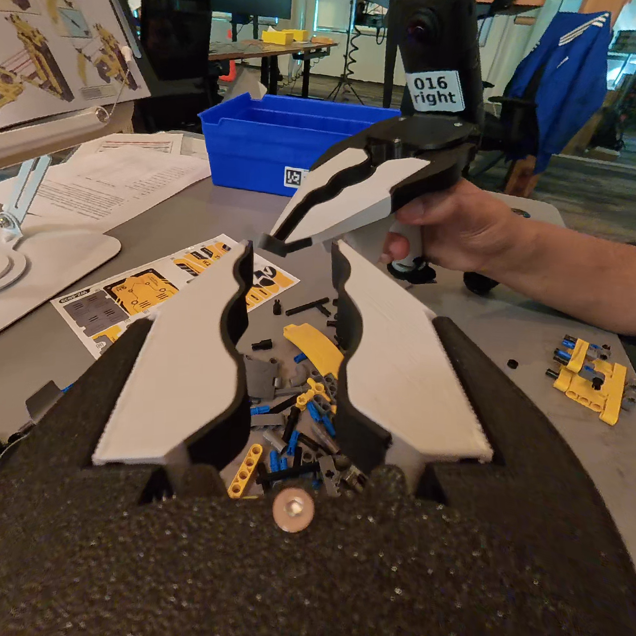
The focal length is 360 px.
- Which is the more distant of the surface at (586, 171) and the surface at (472, 142)?
- The surface at (586, 171).
- Depth order question: does the surface at (569, 232) come after the surface at (577, 3) going away from the camera? Reply YES or NO.
- NO.
- How much distance separates the camera from the surface at (575, 288)? Give it in m.
- ~0.330 metres.
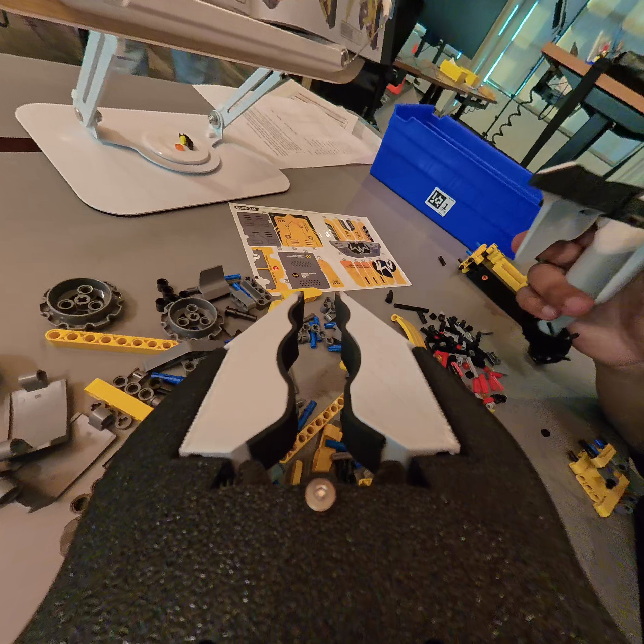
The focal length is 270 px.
- Which is the more distant of the surface at (442, 77) and the surface at (641, 496)?
- The surface at (442, 77).
- Depth order question: does the surface at (204, 630) come after the surface at (142, 167) going away from the camera? Reply YES or NO.
- NO.
- How much distance separates the camera from the surface at (239, 311)? Give it in m.
- ~0.207 metres.
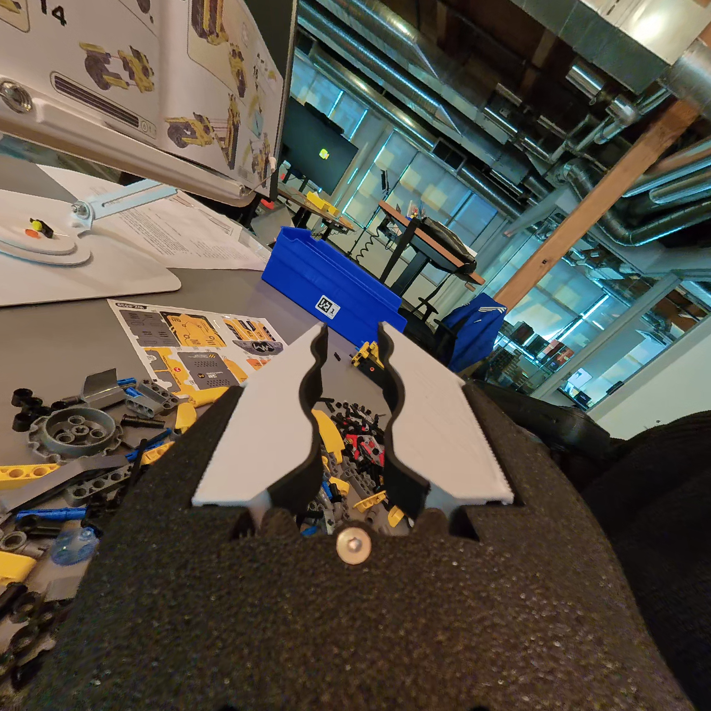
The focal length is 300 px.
- Which is the more distant of the surface at (703, 575) and the surface at (538, 50)?
- The surface at (538, 50).
- Depth order question: does the surface at (474, 85) come after the surface at (703, 628) going away from the camera? Reply YES or NO.
- YES.
- How much distance separates the camera from the surface at (494, 102)? Give it in m.
- ~3.816 metres.
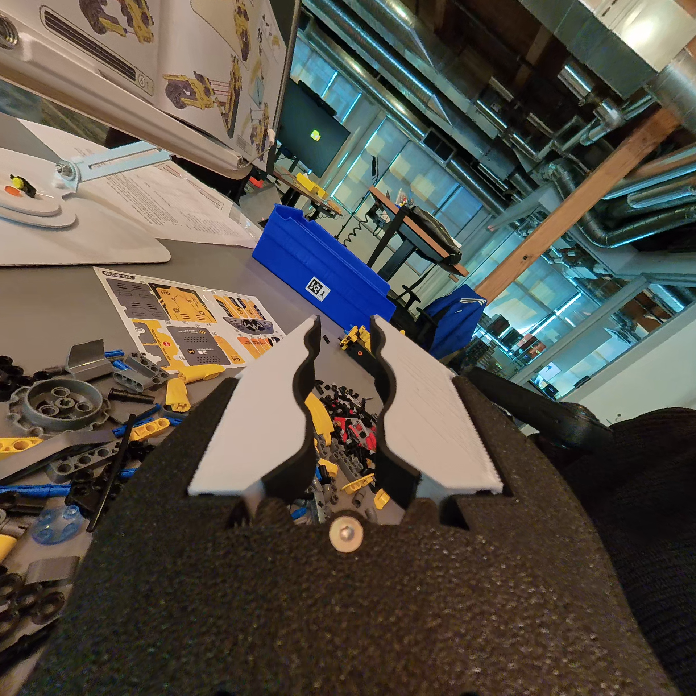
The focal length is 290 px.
- Which is the more distant of the surface at (257, 570) and the surface at (45, 450)?
- The surface at (45, 450).
- Depth order question: does the surface at (148, 116) come after the surface at (621, 84) going away from the camera? Reply YES or NO.
- NO.
- How much distance separates the camera from the surface at (500, 134)? Give it in m.
- ~3.915 metres.
